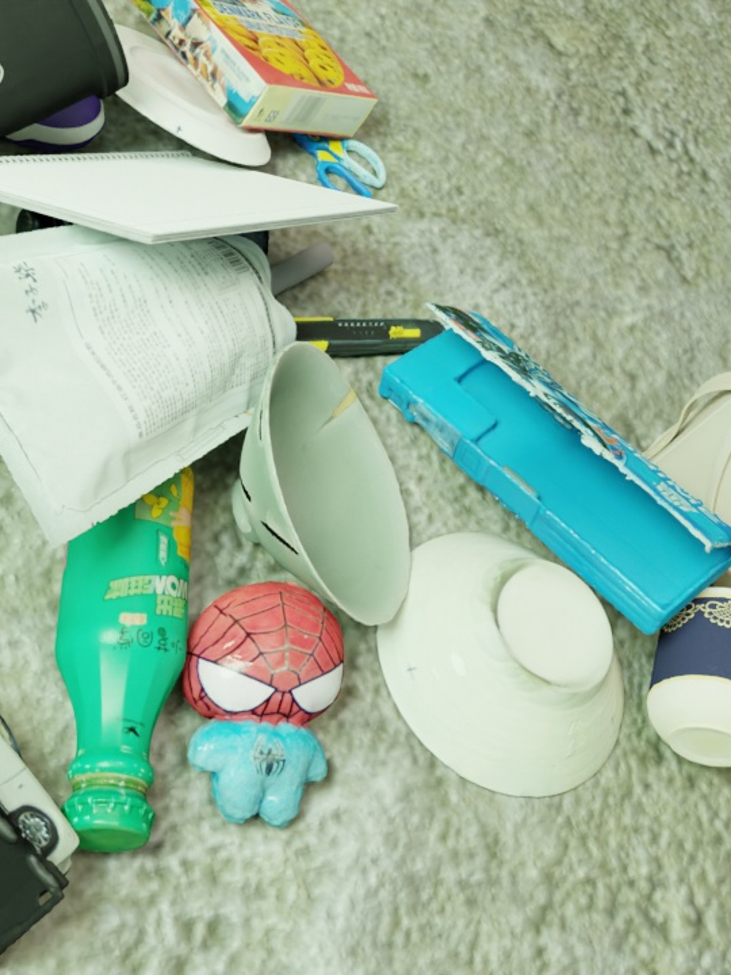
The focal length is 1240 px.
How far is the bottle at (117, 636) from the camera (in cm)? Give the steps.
Endpoints: (127, 507), (112, 853)
Real size ≈ 18.0 cm
Apparent size = √((127 - 112)² + (853 - 507)²) = 346 px
Distance = focal length × real size / apparent size = 1240 × 18.0 / 346 = 64.5 cm
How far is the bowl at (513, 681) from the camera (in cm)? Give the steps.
Endpoints: (495, 536), (495, 792)
Real size ≈ 15.6 cm
Apparent size = 792 - 536 = 256 px
Distance = focal length × real size / apparent size = 1240 × 15.6 / 256 = 75.6 cm
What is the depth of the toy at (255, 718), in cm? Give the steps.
Endpoints: (279, 582), (237, 824)
Real size ≈ 13.2 cm
Apparent size = √((279 - 237)² + (824 - 582)²) = 246 px
Distance = focal length × real size / apparent size = 1240 × 13.2 / 246 = 66.5 cm
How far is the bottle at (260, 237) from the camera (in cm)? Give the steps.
Endpoints: (16, 220), (269, 244)
Real size ≈ 16.2 cm
Apparent size = √((269 - 16)² + (244 - 220)²) = 254 px
Distance = focal length × real size / apparent size = 1240 × 16.2 / 254 = 79.1 cm
